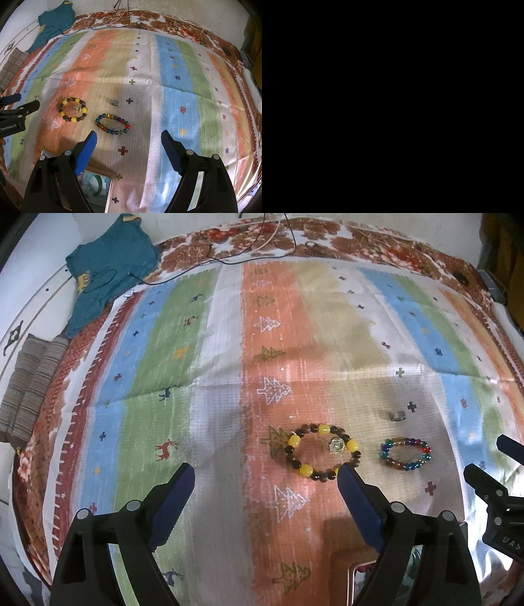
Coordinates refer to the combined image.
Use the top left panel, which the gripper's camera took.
The distance from the camera to the spot at 131,142 is 19.9cm.
The distance separating the spot at 60,86 and the spot at 147,150 is roughly 30.2cm.
Going straight from the spot at 131,142 to the spot at 94,53 covers 33.0cm.
The distance between the lens and the spot at 66,123 is 20.8cm.
From the viewpoint of this photo, the spot at 147,150 is 19.0cm away.
